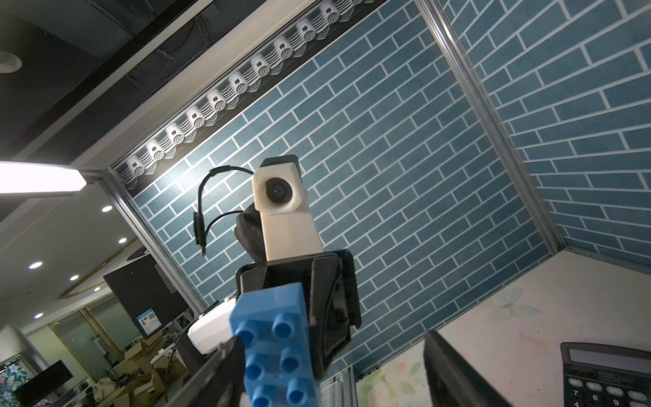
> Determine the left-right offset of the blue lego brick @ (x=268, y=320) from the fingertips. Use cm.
2.7 to the left
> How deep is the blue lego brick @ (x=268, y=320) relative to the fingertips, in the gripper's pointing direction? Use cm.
0.6
